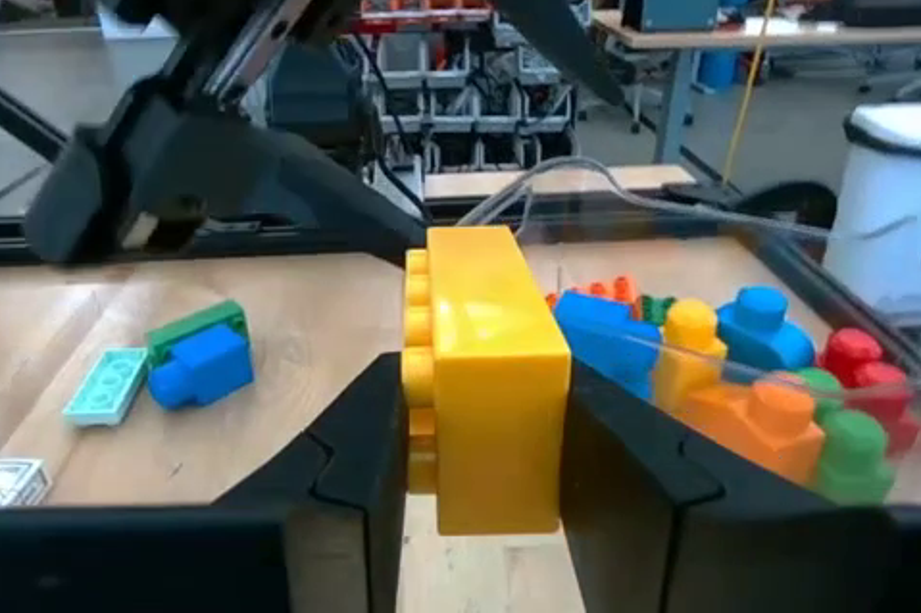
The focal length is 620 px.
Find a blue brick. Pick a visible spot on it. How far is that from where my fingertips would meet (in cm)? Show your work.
Where the fingertips would meet: pixel (473, 375), depth ≈ 10.9 cm
Blue brick: pixel (202, 373), depth ≈ 37.7 cm
Ahead = object depth − fingertip depth = 37.7 − 10.9 = 26.8 cm
Right of the fingertips ≈ -13.9 cm
Down from the fingertips ≈ 4.5 cm
Total distance = √(ahead² + right² + down²) = √(26.8² + (-13.9)² + 4.5²) = 30.5 cm
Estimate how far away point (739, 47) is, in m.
1.857
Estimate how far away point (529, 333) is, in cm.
9.4
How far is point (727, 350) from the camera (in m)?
0.354
